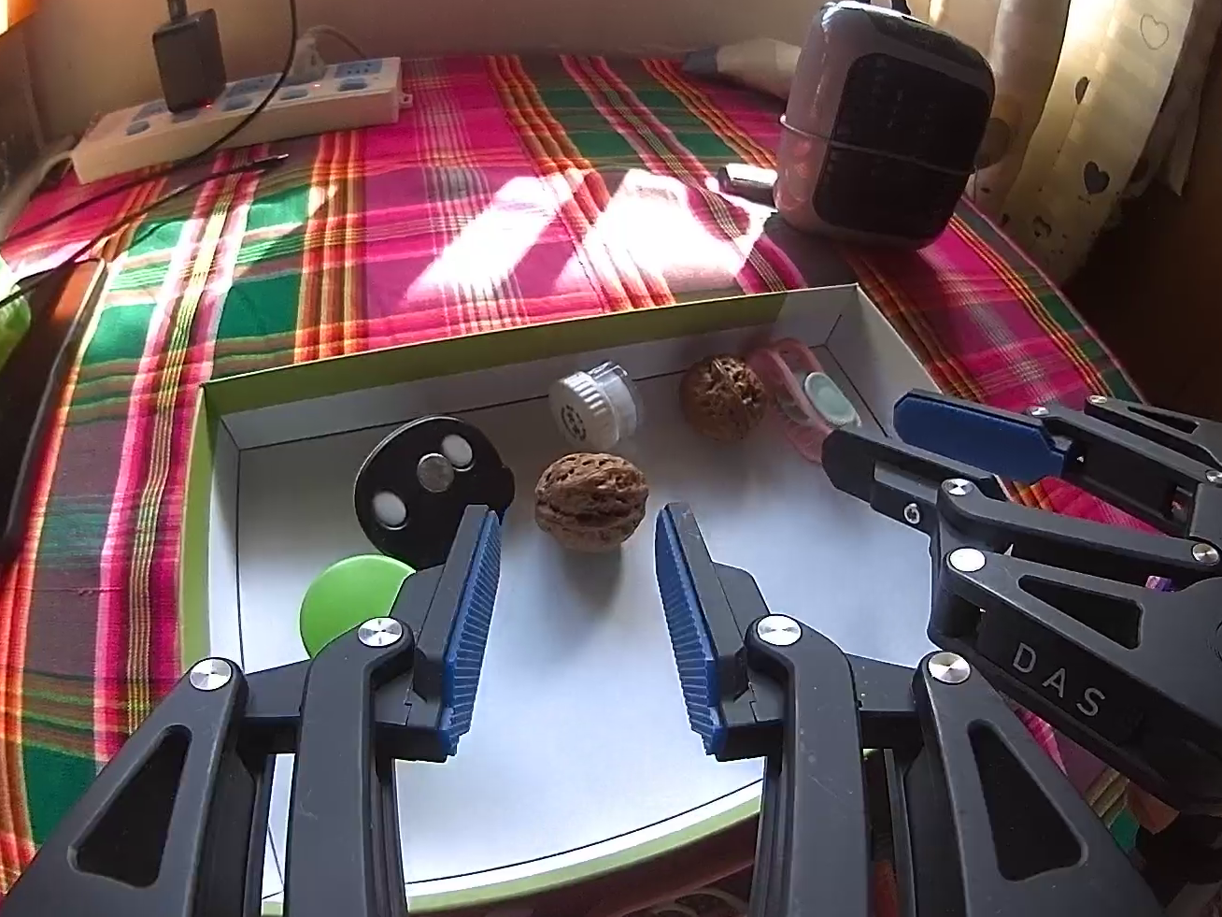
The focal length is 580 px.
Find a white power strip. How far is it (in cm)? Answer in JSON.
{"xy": [361, 91], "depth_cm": 32.1}
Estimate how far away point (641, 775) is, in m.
0.124
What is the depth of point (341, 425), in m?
0.179
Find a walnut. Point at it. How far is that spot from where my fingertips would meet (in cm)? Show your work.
Where the fingertips would meet: at (575, 525), depth ≈ 13.1 cm
Walnut: at (589, 496), depth ≈ 15.0 cm
Ahead = object depth − fingertip depth = 15.0 − 13.1 = 1.9 cm
Right of the fingertips ≈ 0.4 cm
Down from the fingertips ≈ -0.3 cm
Straight-line distance = √(ahead² + right² + down²) = √(1.9² + 0.4² + (-0.3)²) = 2.0 cm
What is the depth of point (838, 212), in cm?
27.4
